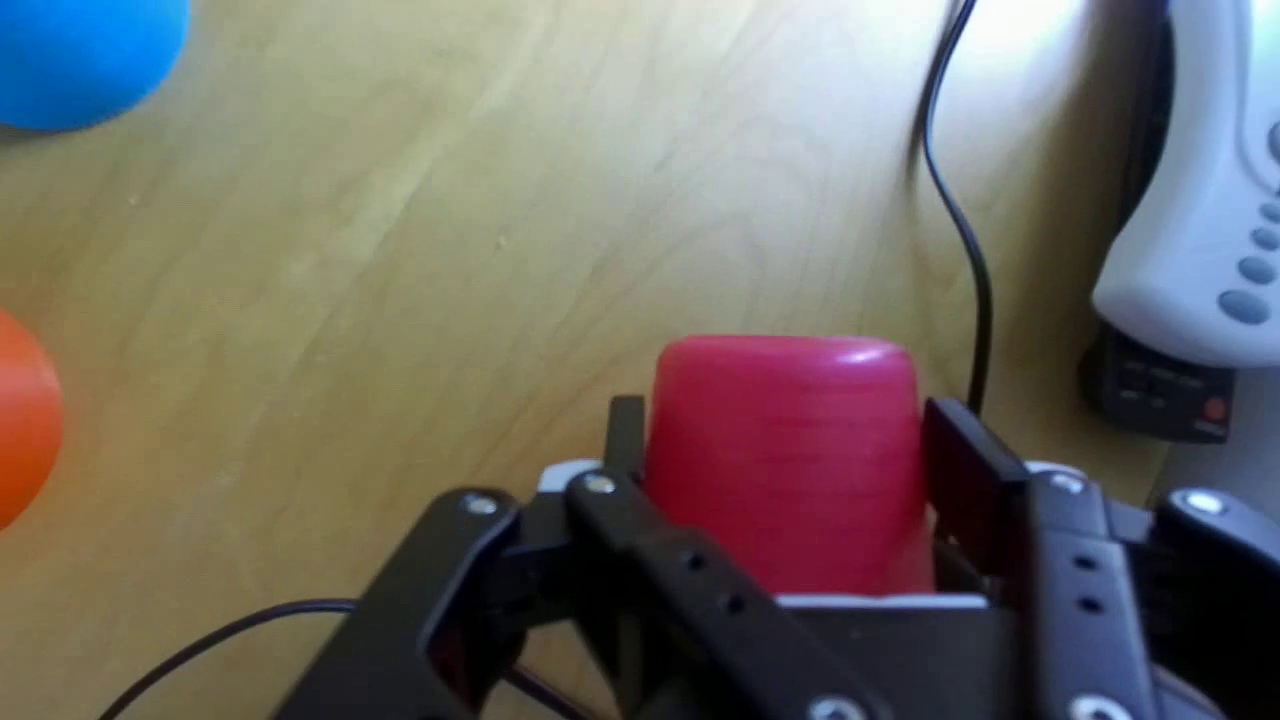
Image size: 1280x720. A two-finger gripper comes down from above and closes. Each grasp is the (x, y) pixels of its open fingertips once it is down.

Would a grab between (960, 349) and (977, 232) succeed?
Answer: No

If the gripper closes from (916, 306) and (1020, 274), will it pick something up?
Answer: Yes

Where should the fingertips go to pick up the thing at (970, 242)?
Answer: [[929, 278], [994, 263]]

